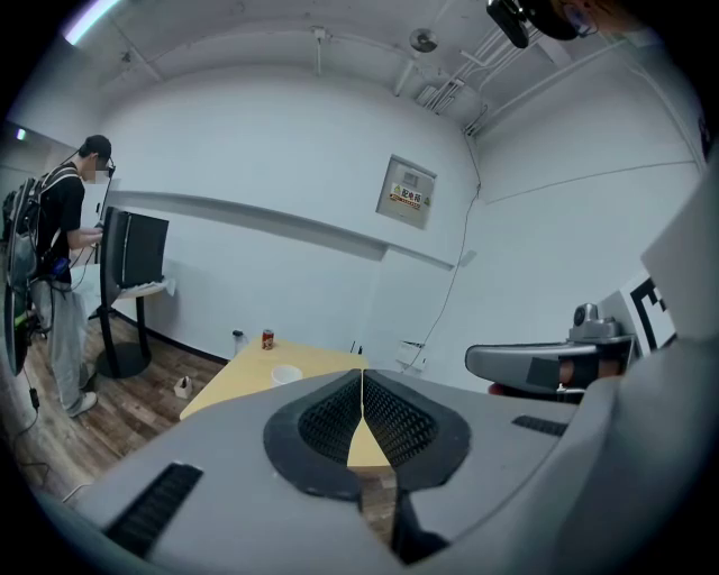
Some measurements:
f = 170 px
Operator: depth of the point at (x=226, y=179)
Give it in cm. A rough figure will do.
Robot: 97 cm
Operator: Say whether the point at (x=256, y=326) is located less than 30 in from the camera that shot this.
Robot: No
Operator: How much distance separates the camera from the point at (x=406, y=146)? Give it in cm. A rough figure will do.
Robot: 124 cm
